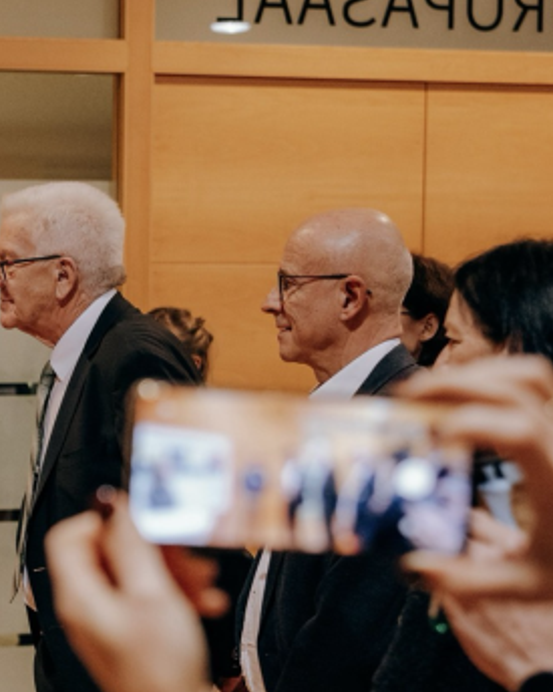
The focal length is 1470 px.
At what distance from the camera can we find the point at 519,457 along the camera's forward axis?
0.91m

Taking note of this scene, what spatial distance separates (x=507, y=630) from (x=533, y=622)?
0.08 feet

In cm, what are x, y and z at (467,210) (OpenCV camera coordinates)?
(68, -48, 534)

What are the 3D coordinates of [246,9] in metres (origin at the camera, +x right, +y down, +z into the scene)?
(-0.11, -1.17, 5.16)

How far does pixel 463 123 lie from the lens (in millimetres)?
5348

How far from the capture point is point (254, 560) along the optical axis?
2.65 metres

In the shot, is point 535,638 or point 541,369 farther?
point 535,638

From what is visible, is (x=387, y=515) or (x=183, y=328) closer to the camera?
(x=387, y=515)

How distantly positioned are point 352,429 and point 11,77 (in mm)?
4265

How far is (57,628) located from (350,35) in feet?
9.13

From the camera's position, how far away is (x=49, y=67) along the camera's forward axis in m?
4.93

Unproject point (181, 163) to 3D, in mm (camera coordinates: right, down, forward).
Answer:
(-327, -628, 5102)

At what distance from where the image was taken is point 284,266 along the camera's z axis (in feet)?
9.49

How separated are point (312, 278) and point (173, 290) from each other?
90.4 inches

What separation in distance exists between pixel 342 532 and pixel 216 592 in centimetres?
9

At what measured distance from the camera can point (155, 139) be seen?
5070mm

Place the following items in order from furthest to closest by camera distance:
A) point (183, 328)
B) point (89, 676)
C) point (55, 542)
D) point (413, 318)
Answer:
point (183, 328), point (413, 318), point (89, 676), point (55, 542)

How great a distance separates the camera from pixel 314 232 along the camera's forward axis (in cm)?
289

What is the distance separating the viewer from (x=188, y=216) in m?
5.11

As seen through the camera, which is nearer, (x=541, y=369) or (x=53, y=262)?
(x=541, y=369)

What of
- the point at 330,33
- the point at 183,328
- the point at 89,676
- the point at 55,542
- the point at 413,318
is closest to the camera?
the point at 55,542

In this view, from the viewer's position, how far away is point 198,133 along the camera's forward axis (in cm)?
511
